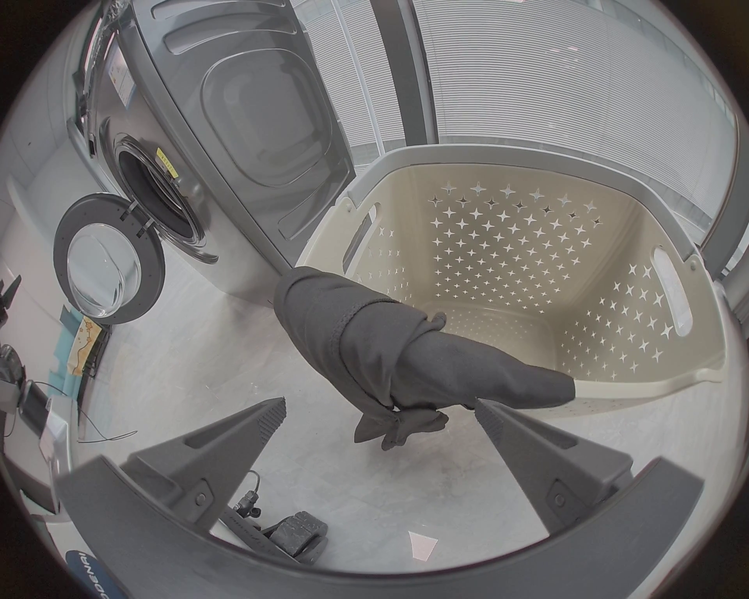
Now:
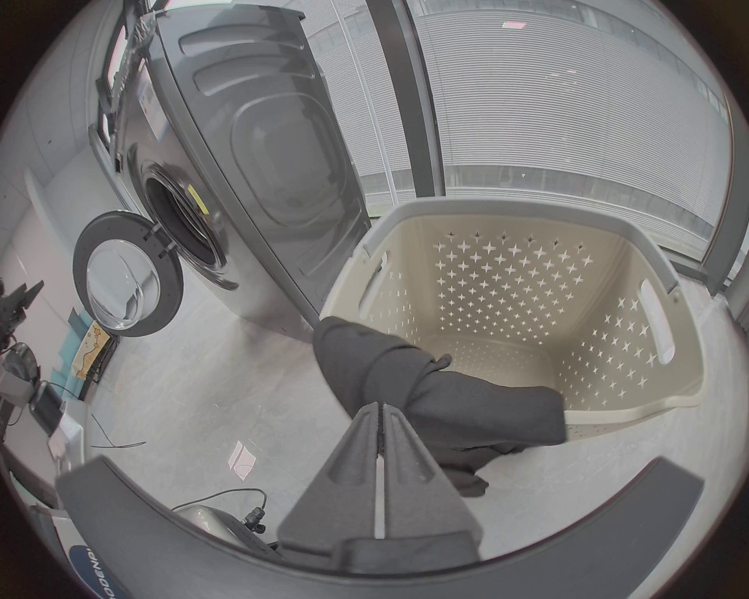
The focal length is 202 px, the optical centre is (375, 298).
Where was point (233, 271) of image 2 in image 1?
[212, 244]
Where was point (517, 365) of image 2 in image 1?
[517, 334]
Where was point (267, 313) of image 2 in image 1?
[253, 287]
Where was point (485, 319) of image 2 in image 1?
[484, 284]
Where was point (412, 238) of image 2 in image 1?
[405, 191]
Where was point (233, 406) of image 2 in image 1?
[223, 385]
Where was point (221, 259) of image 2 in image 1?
[199, 231]
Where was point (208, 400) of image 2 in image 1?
[198, 382]
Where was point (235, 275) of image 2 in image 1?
[215, 248]
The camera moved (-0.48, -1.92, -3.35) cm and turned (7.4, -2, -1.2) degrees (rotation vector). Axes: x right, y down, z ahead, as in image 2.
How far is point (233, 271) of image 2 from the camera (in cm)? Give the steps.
Match in image 1: (212, 244)
Lens distortion: too large to triangulate
Depth by eye ≈ 40.4 cm
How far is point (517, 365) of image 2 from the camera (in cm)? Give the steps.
Match in image 1: (517, 334)
Lens distortion: too large to triangulate
Depth by eye ≈ 39.8 cm
